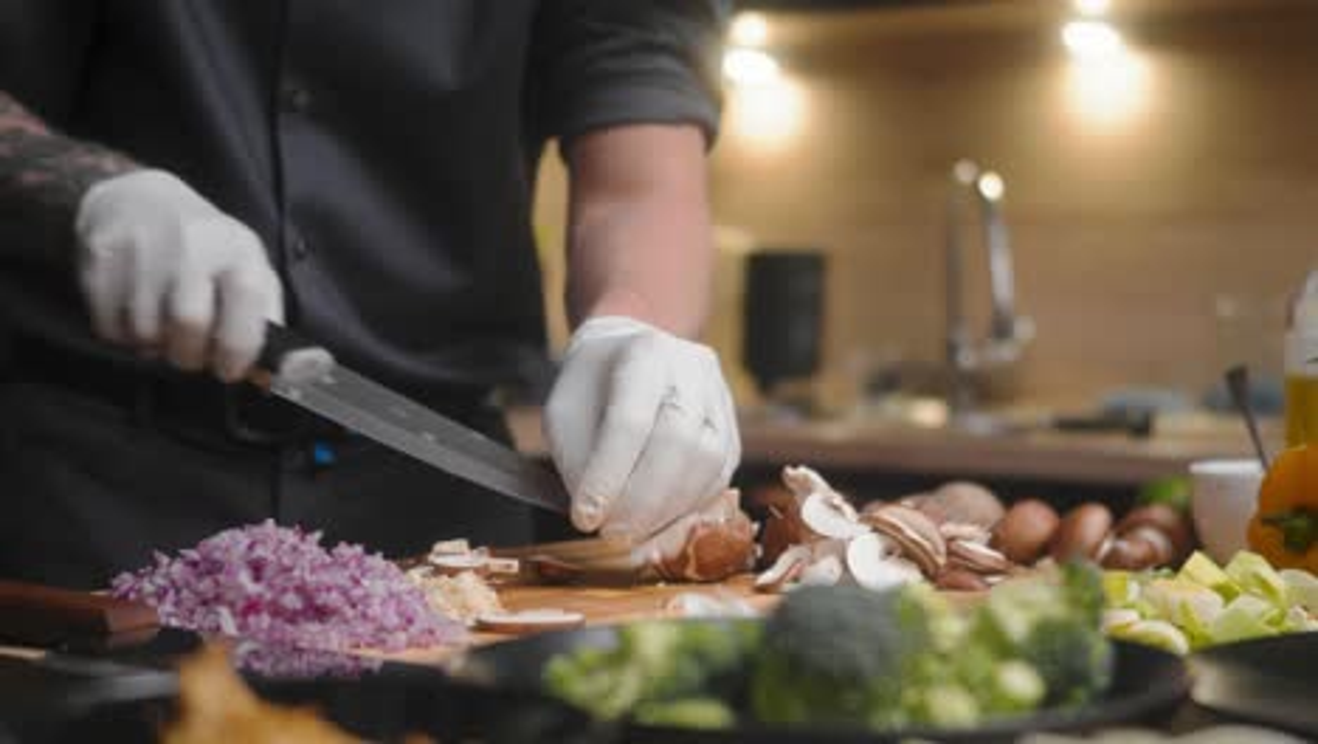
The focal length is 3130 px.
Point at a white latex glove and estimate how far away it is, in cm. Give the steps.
Location: (640, 426)
Endpoints: (623, 319), (651, 534)
Apparent span = sqrt((651 - 623)^2 + (534 - 319)^2) = 217 px
Actual span ≈ 11.6 cm
Distance from the camera = focal length * actual span / apparent span = 3130 * 11.6 / 217 = 167.3 cm
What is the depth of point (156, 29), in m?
1.81
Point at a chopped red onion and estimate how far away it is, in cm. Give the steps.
Location: (288, 593)
Endpoints: (119, 576), (460, 627)
Apparent span = sqrt((460 - 119)^2 + (627 - 576)^2) = 345 px
Actual span ≈ 16.1 cm
Distance from the camera = focal length * actual span / apparent span = 3130 * 16.1 / 345 = 146.1 cm
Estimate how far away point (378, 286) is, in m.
1.89
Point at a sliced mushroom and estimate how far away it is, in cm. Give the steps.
Location: (530, 621)
Endpoints: (477, 624), (584, 618)
Apparent span = sqrt((584 - 477)^2 + (624 - 618)^2) = 107 px
Actual span ≈ 5.1 cm
Distance from the camera = focal length * actual span / apparent span = 3130 * 5.1 / 107 = 149.2 cm
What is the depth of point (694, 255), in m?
1.96
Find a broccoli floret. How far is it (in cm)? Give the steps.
Location: (651, 666)
Endpoints: (547, 689), (753, 646)
Apparent span = sqrt((753 - 547)^2 + (689 - 646)^2) = 210 px
Actual span ≈ 7.8 cm
Distance from the camera = focal length * actual span / apparent span = 3130 * 7.8 / 210 = 116.3 cm
